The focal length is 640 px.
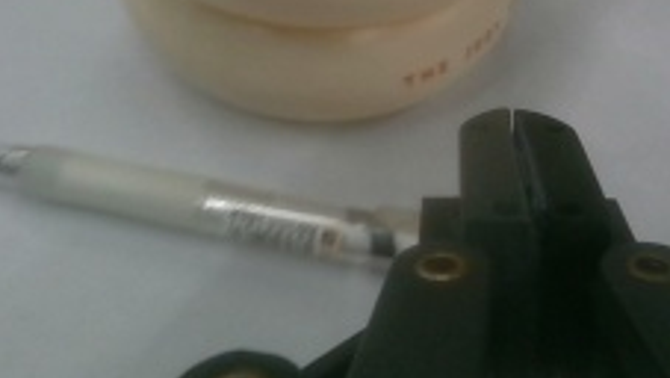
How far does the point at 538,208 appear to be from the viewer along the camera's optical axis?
0.241 ft

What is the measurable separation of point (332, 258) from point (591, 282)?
0.259 feet

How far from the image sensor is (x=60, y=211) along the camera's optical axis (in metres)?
0.152

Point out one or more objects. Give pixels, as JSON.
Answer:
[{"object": "clear pen", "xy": [160, 199]}]

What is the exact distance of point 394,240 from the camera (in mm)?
136

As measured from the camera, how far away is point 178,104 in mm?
165

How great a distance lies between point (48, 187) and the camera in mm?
148

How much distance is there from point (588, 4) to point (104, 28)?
139 millimetres

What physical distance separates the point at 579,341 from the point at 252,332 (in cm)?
7.9

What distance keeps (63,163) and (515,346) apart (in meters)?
0.110

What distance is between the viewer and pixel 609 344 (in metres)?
0.064

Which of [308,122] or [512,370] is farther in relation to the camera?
[308,122]

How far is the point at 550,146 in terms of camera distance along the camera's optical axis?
8.2cm

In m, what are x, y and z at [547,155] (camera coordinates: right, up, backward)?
(0.028, 0.004, -0.080)

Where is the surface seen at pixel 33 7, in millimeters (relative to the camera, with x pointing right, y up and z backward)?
(-78, 49, -181)

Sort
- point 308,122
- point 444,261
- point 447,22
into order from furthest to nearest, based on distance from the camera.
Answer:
point 308,122 → point 447,22 → point 444,261

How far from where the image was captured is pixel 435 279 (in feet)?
0.214

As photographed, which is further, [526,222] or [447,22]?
[447,22]
